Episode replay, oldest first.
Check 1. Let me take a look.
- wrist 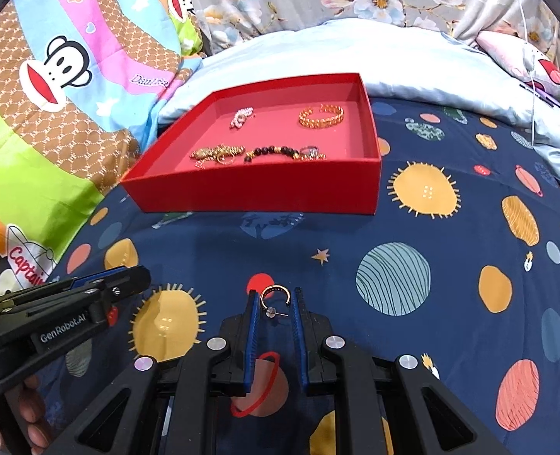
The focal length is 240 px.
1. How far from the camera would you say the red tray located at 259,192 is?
Seen from the camera, the red tray located at 259,192 lies at a depth of 7.0 inches.
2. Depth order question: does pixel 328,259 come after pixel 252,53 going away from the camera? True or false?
False.
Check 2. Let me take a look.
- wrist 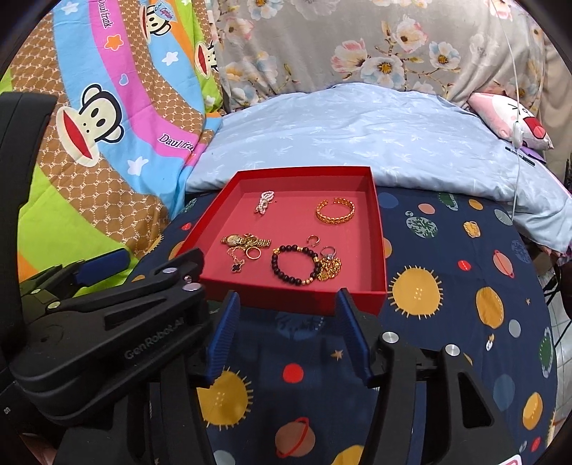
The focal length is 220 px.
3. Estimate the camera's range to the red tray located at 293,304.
Relative to the camera, the red tray located at 293,304 sits at a depth of 8.3 inches.
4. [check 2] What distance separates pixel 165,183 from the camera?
Judging by eye, pixel 165,183 is 16.5 inches from the camera.
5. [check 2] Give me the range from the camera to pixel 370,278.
The scene depth at pixel 370,278 is 9.4 inches.
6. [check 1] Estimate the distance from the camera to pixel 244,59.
The camera is separated from pixel 244,59 by 22.2 inches.
